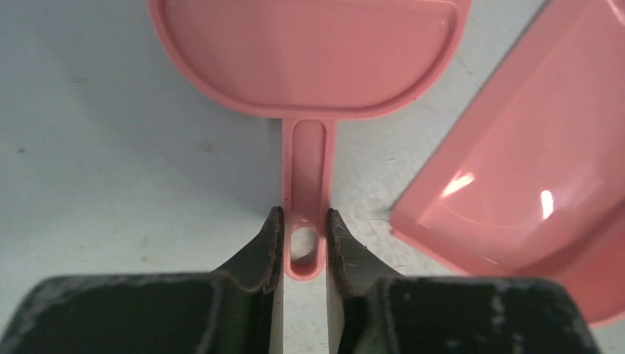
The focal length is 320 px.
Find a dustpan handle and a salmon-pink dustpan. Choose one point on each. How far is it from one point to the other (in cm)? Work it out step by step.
Dustpan handle: pixel (309, 136), depth: about 13.5 cm
Salmon-pink dustpan: pixel (511, 204), depth: about 16.4 cm
Offset in the image plane: about 11.0 cm
Depth offset = 16.4 - 13.5 = 2.9 cm
Total distance = sqrt(offset in the image plane^2 + depth offset^2) = sqrt(11.0^2 + 2.9^2) = 11.4 cm
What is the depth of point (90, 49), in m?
0.118
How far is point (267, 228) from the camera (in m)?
0.114
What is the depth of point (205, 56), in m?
0.120
